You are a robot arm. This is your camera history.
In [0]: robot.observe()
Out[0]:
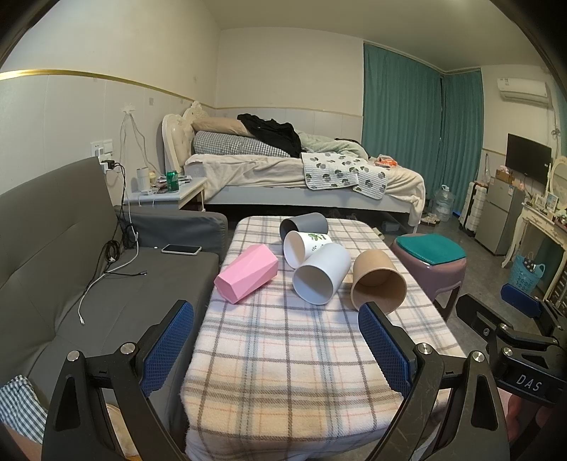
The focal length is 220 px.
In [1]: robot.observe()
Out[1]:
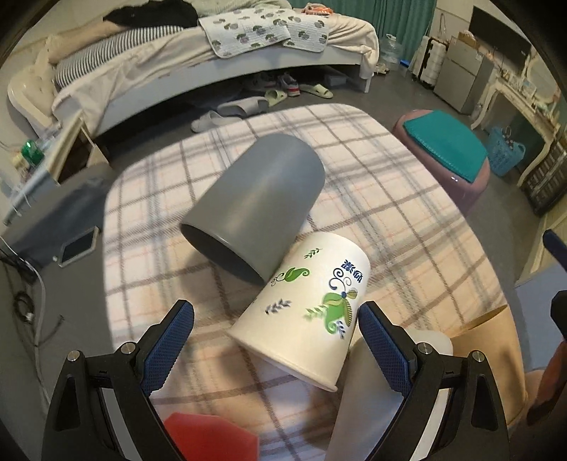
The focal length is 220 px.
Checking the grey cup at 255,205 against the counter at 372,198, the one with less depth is the grey cup.
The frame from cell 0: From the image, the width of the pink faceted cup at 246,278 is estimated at 0.058 m.
